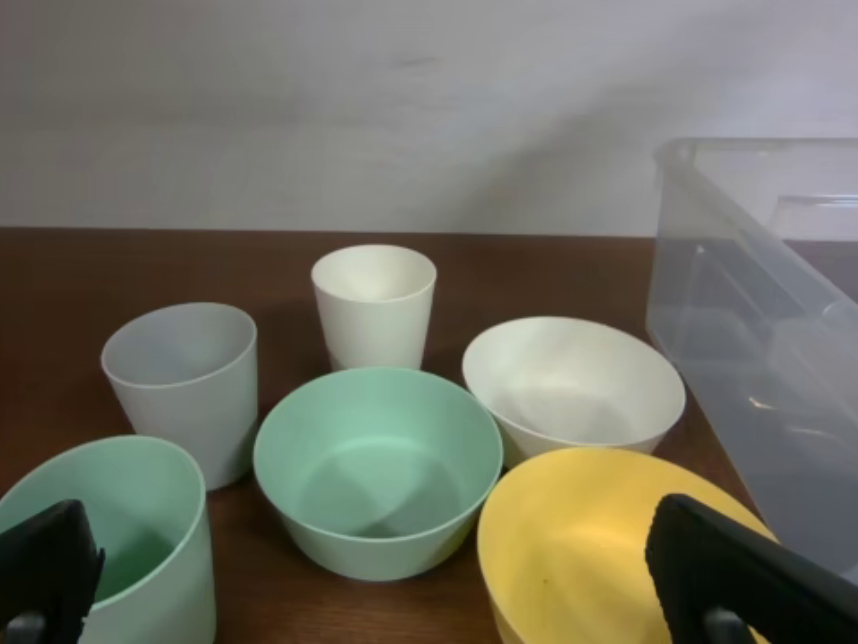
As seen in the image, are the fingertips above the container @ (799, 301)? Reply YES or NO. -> NO
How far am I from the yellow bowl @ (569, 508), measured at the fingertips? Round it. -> 21 cm
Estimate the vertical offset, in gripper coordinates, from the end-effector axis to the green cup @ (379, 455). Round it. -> 14 cm down
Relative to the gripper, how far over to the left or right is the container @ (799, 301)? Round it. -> 17 cm right
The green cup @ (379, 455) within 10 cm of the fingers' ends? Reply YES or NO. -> NO
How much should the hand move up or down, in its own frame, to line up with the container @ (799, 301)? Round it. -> 2 cm down
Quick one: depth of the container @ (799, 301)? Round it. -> 23 cm
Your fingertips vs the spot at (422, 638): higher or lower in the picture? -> higher
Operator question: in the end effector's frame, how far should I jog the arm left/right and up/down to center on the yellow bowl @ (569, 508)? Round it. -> 9 cm right and 13 cm down
